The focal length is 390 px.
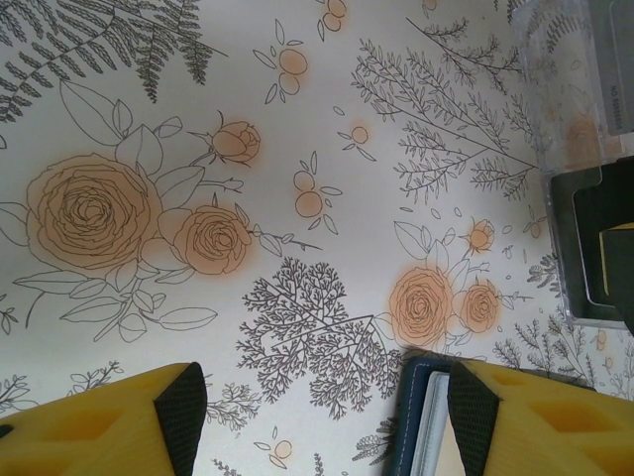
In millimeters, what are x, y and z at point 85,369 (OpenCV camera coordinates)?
(-79, 44, 128)

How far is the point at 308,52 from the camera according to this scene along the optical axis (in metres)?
0.169

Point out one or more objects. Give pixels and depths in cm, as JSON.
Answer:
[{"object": "navy card holder", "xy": [411, 416], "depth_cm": 17.8}]

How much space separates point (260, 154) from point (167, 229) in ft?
0.154

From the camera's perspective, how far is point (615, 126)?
0.255 m

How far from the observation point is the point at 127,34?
13.7 centimetres

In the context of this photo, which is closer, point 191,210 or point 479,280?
point 191,210

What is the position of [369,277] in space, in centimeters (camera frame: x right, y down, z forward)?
(2.3, 1.8, 17.9)

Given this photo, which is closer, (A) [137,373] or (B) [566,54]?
(A) [137,373]

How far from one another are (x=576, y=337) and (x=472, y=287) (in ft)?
0.333

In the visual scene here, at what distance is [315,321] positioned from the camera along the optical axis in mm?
166

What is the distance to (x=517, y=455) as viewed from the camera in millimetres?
63

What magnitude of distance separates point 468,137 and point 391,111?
0.170 ft

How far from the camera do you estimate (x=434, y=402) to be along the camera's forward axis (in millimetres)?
180

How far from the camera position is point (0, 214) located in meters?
0.119

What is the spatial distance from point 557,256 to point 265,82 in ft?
0.676

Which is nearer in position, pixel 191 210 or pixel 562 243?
pixel 191 210

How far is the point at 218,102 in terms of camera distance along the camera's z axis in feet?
0.494
